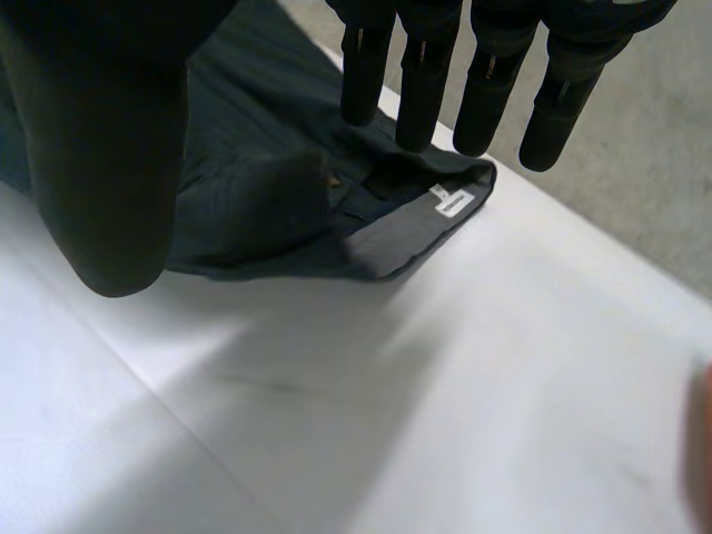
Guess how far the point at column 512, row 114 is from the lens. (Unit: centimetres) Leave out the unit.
56.9
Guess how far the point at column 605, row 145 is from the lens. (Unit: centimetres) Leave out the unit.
52.6
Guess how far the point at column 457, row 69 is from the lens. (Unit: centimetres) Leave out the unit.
58.7
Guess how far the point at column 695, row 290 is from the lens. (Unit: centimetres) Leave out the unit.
52.7
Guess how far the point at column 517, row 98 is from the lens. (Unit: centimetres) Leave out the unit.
55.9
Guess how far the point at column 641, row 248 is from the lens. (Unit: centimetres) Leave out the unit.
54.2
